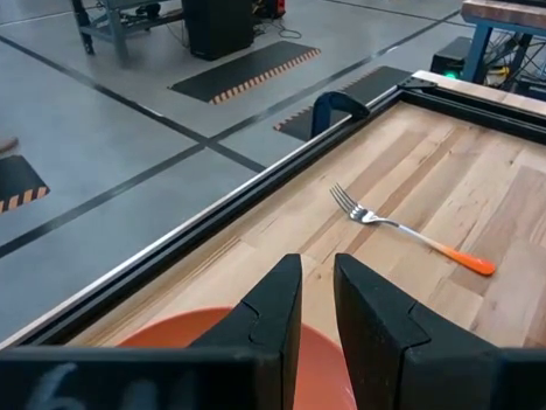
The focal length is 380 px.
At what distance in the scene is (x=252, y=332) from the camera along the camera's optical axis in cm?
6.3

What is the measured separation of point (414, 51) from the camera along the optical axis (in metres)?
3.607

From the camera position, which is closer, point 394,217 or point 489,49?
point 394,217

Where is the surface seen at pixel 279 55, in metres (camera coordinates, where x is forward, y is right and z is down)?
(3.536, 0.063, -1.397)

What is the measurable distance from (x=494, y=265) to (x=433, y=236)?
0.233 feet

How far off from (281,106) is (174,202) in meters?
1.201

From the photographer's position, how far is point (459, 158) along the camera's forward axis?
574 millimetres

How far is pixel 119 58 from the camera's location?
11.305 ft

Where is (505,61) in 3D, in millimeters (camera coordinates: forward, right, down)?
(2281, 1449, -893)

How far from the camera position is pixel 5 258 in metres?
1.634

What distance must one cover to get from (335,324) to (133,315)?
19.4cm

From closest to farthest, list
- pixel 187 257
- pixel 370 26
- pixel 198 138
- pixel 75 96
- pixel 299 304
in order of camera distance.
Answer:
1. pixel 299 304
2. pixel 187 257
3. pixel 198 138
4. pixel 75 96
5. pixel 370 26

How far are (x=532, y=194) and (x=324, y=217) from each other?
0.967ft

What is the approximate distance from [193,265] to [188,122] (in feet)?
7.455

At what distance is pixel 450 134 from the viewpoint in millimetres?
629

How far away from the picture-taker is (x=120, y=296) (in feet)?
1.245

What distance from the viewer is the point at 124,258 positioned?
1614 mm

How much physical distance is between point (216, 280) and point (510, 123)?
0.564 m

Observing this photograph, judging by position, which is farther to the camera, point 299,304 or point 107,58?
point 107,58

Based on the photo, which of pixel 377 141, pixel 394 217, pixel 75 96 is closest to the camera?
pixel 394 217

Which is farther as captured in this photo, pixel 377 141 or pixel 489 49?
pixel 489 49

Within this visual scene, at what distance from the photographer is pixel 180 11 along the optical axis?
12.285ft

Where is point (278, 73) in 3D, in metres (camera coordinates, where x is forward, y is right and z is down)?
(3.203, 0.047, -1.116)
